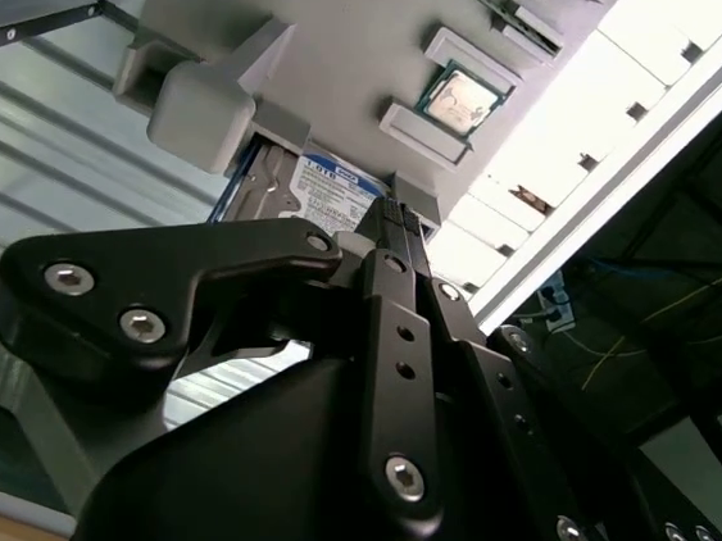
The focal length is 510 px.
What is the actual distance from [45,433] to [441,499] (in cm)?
5.4

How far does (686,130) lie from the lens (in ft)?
1.02

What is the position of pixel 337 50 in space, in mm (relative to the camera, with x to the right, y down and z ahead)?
(-13, -124, 285)

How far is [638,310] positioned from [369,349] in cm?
148.7

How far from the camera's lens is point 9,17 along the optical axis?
0.684ft

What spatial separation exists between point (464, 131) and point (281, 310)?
0.23 m

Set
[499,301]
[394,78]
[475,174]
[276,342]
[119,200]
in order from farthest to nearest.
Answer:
[499,301], [119,200], [475,174], [394,78], [276,342]

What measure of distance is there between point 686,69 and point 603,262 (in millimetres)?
1035

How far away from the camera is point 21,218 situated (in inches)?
14.24

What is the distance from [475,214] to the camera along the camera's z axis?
34.9cm

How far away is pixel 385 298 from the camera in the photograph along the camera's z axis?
4.18 inches

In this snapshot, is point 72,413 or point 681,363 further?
point 681,363

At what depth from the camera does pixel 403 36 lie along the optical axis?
0.28m

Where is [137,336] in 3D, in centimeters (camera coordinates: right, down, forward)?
(-3.0, 0.9, 6.9)

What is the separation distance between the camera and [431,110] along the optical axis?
0.974 feet

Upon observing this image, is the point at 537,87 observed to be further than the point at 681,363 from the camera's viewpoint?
No

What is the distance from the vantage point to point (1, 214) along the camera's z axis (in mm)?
360
